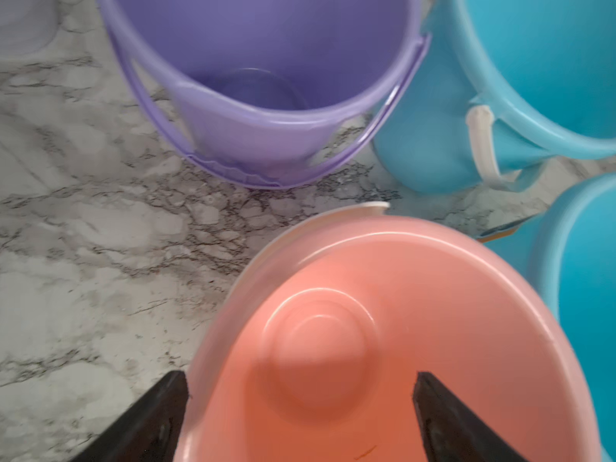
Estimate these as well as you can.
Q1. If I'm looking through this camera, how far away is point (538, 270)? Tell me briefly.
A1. I'd say 17.2 cm.

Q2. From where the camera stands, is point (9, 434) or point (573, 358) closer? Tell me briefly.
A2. Point (573, 358) is nearer.

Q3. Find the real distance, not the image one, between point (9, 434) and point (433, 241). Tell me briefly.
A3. approx 38.1 cm

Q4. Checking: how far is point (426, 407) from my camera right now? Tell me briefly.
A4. That's 8.6 cm.

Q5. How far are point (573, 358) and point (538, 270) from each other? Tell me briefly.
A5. It's about 5.2 cm.

